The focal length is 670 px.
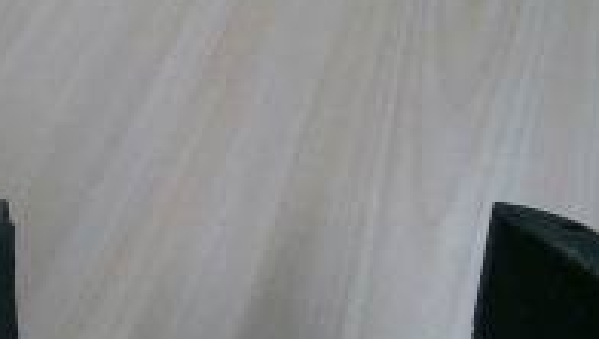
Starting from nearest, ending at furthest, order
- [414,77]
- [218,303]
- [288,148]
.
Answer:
[218,303], [288,148], [414,77]

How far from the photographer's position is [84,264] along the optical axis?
145 millimetres

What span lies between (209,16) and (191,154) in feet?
0.15

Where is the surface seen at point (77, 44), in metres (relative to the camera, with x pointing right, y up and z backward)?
(-0.060, 0.034, -0.176)

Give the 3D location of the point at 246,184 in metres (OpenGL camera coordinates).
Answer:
(-0.014, -0.004, -0.166)

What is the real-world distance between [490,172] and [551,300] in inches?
3.88

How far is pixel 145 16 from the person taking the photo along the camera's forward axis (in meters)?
0.19

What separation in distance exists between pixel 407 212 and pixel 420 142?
2.2 centimetres

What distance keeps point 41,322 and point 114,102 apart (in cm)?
6.1

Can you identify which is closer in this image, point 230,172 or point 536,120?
point 230,172

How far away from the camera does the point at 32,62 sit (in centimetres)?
17.0

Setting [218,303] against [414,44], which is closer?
[218,303]

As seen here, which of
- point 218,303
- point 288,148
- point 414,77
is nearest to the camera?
point 218,303

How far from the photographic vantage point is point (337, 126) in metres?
0.18

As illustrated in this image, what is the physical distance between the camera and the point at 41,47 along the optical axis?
17.2 centimetres

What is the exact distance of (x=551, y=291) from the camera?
89 millimetres

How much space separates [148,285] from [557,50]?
0.14m

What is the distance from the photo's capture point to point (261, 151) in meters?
0.17

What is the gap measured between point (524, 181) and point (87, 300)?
117 mm

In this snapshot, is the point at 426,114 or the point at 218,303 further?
the point at 426,114

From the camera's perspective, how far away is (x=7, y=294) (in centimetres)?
8.6

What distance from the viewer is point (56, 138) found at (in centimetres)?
16.0

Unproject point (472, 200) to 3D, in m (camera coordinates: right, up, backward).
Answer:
(0.043, -0.008, -0.179)
